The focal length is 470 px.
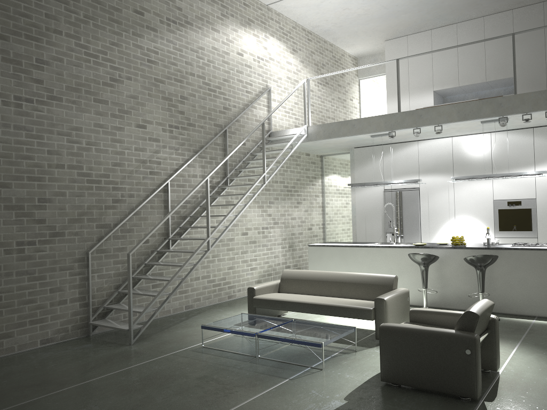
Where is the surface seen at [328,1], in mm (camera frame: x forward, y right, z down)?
(9919, 1147, -4267)

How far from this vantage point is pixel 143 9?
24.0 ft

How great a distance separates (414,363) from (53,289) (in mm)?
4433

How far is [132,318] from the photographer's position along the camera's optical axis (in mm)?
5836

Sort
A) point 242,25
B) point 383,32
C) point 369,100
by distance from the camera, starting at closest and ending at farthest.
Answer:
point 242,25 < point 383,32 < point 369,100

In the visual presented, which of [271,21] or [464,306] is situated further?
[271,21]

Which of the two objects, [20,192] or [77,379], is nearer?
[77,379]

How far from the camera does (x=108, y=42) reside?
677 cm

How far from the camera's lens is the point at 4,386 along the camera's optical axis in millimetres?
4470

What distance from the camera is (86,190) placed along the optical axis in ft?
21.0

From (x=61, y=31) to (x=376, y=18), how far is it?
724 cm

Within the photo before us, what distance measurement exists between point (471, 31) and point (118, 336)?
10036 millimetres

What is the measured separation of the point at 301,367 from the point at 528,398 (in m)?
2.04

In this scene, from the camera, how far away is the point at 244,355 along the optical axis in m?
5.27

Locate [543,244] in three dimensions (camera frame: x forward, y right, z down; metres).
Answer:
(6.93, 3.95, 0.58)

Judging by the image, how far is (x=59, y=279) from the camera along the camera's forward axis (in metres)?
6.05

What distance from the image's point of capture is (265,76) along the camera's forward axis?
32.4 feet

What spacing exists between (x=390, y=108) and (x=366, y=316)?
25.6 ft

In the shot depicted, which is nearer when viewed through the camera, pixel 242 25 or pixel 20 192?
pixel 20 192

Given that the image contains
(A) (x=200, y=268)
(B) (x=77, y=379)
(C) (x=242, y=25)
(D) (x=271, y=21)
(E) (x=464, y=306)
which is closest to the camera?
(B) (x=77, y=379)

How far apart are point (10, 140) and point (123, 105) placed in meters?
1.75

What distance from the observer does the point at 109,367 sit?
4.97 m

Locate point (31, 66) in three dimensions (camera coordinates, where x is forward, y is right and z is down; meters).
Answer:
(5.86, -2.99, -1.71)
